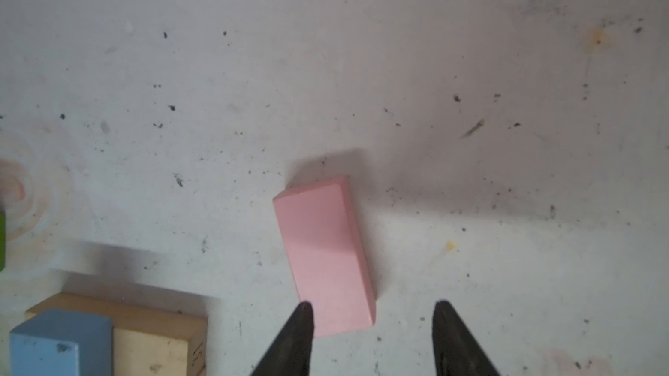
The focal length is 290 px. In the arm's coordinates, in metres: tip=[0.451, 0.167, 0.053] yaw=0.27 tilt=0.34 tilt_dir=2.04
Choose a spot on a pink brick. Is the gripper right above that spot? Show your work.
Pink brick: pixel (326, 255)
Going straight down, the gripper lands at: (375, 257)
Gap right in the picture ≈ -0.020 m
Gap up in the picture ≈ 0.008 m
Picture right, in the arm's axes = (cos(yaw), sin(yaw)) = (cos(0.27), sin(0.27)) = (0.964, 0.267)
Picture up, in the arm's axes = (-sin(yaw), cos(yaw)) = (-0.267, 0.964)
Move = gap right · picture right + gap up · picture up = -0.020 · (0.964, 0.267) + 0.008 · (-0.267, 0.964) = (-0.021, 0.002) m
New position = tip + move = (0.451, 0.167) + (-0.021, 0.002) = (0.430, 0.169) m
Length of the move = √((-0.021)² + 0.002²) = 0.021 m
Lined up (within 0.02 m)? 0.021 ≥ 0.02, so no
